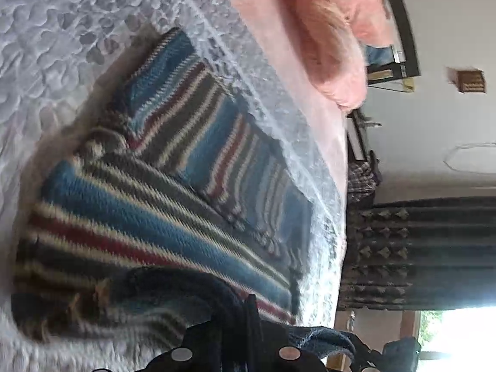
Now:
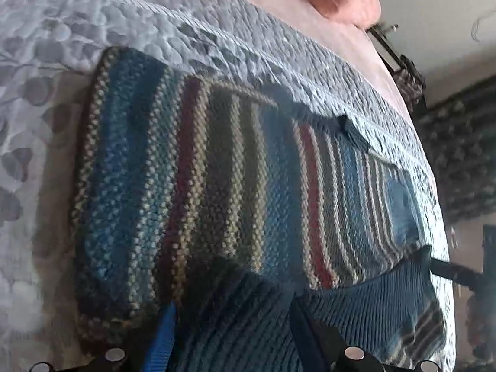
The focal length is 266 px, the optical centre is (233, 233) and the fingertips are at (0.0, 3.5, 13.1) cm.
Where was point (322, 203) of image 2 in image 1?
[230, 167]
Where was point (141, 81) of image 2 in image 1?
[181, 50]
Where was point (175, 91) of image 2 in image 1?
[192, 64]
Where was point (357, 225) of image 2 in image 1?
[252, 192]
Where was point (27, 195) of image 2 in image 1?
[108, 60]
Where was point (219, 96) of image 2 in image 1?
[208, 80]
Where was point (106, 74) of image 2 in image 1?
[170, 38]
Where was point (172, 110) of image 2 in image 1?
[186, 71]
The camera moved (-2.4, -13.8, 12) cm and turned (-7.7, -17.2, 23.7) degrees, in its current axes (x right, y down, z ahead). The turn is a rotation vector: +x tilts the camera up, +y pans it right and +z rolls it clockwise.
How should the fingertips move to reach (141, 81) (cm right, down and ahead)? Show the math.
Same point in image 1: (181, 50)
Lens distortion: too large to triangulate
Depth by eye ≈ 14.3 cm
Right of the camera ≈ -5.9 cm
Down from the camera ≈ -9.8 cm
Offset = (right, down, depth) - fingertips = (-5.9, -9.8, 14.3) - (0.0, 3.5, 13.1) = (-5.9, -13.3, 1.2) cm
Between the fingers? no
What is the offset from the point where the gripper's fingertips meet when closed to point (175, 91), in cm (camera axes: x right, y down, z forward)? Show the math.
Same point in image 1: (192, 64)
Lens distortion: too large to triangulate
Depth by eye ≈ 15.8 cm
Right of the camera ≈ -4.0 cm
Down from the camera ≈ -9.7 cm
Offset = (right, down, depth) - fingertips = (-4.0, -9.7, 15.8) - (0.0, 3.5, 13.1) = (-4.0, -13.2, 2.7) cm
Between the fingers? no
